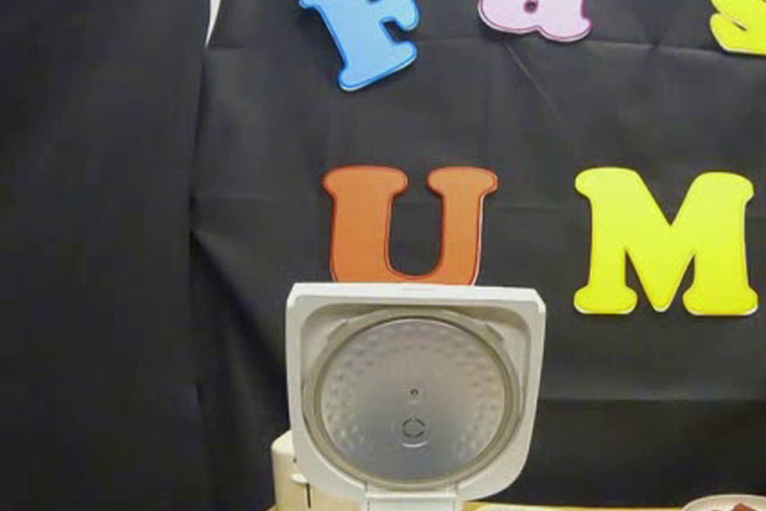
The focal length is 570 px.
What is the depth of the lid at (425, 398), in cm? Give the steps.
Real size: about 22.1 cm
Edges: (287, 398), (537, 398)
Size in pixels = 537 - 287 = 250 px
Depth = focal length * real size / size in pixels = 570 * 22.1 / 250 = 50.4 cm
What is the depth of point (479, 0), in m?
1.01
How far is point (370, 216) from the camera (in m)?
1.02
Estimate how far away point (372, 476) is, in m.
0.51
